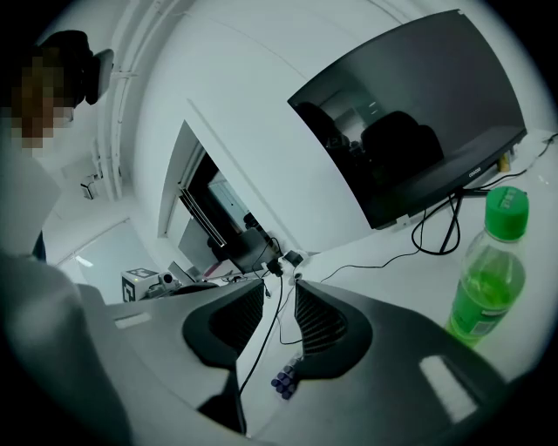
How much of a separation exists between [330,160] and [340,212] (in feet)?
0.681

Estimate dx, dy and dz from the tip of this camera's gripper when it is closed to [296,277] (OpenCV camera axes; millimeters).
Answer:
(75, 179, 397)

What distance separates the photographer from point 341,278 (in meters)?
0.355

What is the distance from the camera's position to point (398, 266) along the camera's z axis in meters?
0.250

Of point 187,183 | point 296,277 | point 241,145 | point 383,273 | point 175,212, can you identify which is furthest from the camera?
point 175,212

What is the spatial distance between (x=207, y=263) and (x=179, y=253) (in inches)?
70.39

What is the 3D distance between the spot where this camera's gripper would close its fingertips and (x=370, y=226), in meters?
0.298

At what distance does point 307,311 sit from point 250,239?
1.927ft

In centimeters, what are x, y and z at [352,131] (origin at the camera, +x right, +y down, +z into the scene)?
(14.8, -17.9, 21.5)

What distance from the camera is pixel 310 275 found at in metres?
0.457

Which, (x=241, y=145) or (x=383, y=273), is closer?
(x=383, y=273)

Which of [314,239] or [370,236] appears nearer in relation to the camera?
[370,236]

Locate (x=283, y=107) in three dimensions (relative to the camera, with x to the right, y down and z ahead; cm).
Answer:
(1.9, -44.0, 42.3)

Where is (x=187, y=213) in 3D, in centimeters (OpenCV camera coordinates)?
(-102.0, -6.9, 129.0)

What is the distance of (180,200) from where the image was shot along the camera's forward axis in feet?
4.078

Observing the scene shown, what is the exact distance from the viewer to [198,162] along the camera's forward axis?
96.1 centimetres

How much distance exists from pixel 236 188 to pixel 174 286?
1.772ft

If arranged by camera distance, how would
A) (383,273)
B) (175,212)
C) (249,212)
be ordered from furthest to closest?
(175,212), (249,212), (383,273)

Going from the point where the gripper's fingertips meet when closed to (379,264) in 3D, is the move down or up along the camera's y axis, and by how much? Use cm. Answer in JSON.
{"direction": "down", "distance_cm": 6.8}

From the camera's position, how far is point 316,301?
7.1cm

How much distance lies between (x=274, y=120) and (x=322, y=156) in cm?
24.3

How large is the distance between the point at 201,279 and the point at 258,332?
137.0 centimetres

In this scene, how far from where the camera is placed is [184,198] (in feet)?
3.993

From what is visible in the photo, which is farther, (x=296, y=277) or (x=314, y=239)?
(x=314, y=239)

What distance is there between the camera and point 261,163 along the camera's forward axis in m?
0.555

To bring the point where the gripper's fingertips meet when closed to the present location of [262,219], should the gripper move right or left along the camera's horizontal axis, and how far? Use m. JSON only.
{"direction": "left", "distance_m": 0.076}

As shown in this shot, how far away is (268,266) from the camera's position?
598 millimetres
